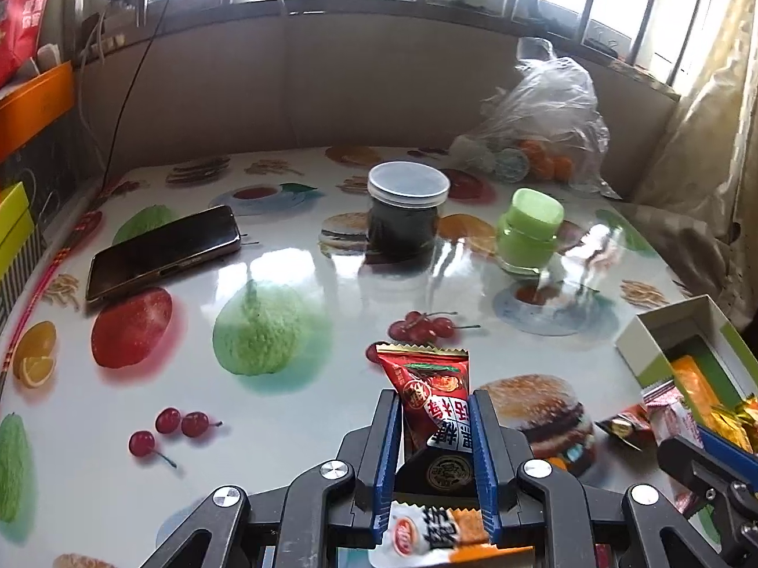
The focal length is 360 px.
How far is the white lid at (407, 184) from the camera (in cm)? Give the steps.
Actual size ≈ 6.7 cm
Endpoints: (368, 178), (448, 191)
Apparent size = √((448 − 368)² + (191 − 178)²) = 81 px
Distance from the camera = focal length × actual size ÷ apparent size = 360 × 6.7 ÷ 81 = 29.8 cm
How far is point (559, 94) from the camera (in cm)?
36.7
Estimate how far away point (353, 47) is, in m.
0.386
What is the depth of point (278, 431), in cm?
18.6
